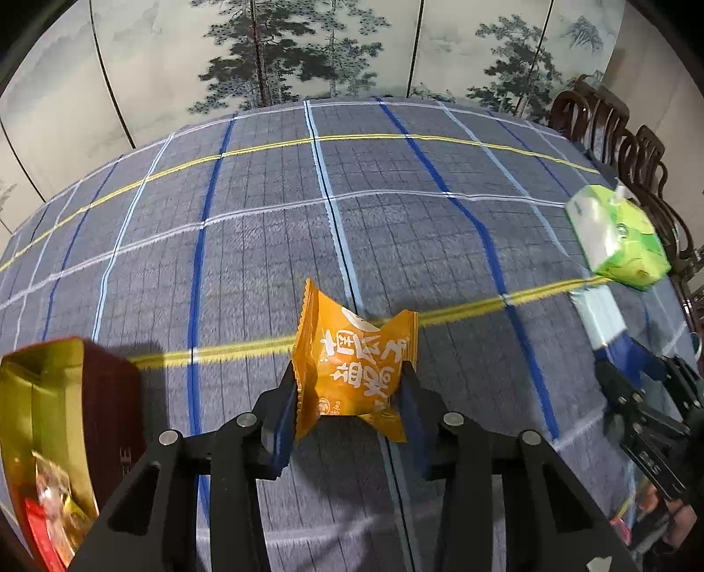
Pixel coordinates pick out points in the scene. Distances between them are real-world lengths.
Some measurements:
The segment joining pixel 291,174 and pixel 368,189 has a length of 0.072 metres.
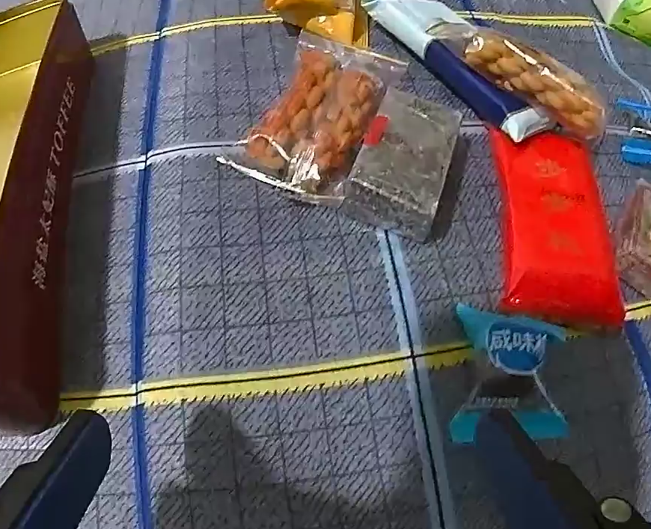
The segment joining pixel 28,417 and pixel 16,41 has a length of 0.233 metres.
